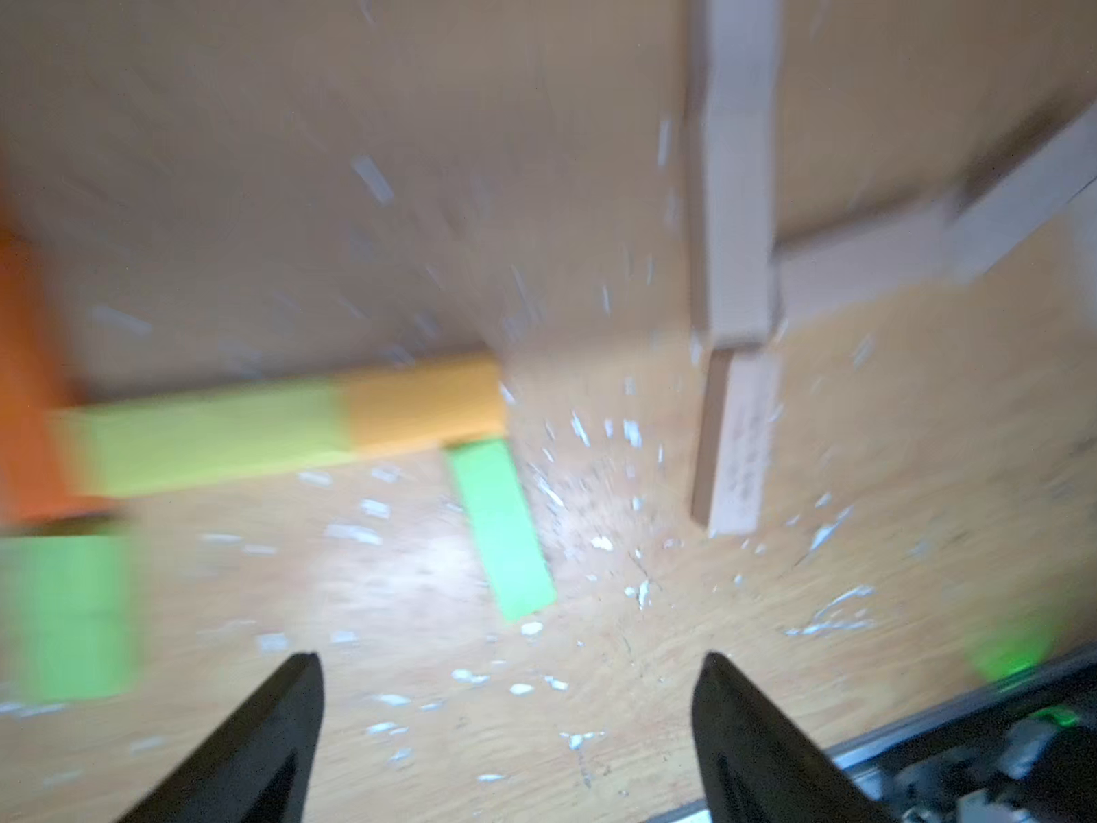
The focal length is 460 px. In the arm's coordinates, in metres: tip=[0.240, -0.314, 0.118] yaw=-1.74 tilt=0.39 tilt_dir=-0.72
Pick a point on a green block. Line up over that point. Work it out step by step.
Green block: at (500, 527)
Spot straight below the gripper: (445, 503)
Error right in the image ≈ 0.023 m
Error up in the image ≈ -0.008 m
Image right, in the arm's axes = (cos(yaw), sin(yaw)) = (cos(-1.74), sin(-1.74)) = (-0.168, -0.986)
Image up, in the arm's axes = (-sin(yaw), cos(yaw)) = (0.986, -0.168)
Move = error right × image right + error up × image up = 0.023 × (-0.168, -0.986) + (-0.008) × (0.986, -0.168) = (-0.012, -0.021) m
New position = tip + move = (0.240, -0.314) + (-0.012, -0.021) = (0.228, -0.335) m
Distance to move = √((-0.012)² + (-0.021)²) = 0.024 m
Lined up before the move (within 0.02 m)? 0.024 ≥ 0.02, so no
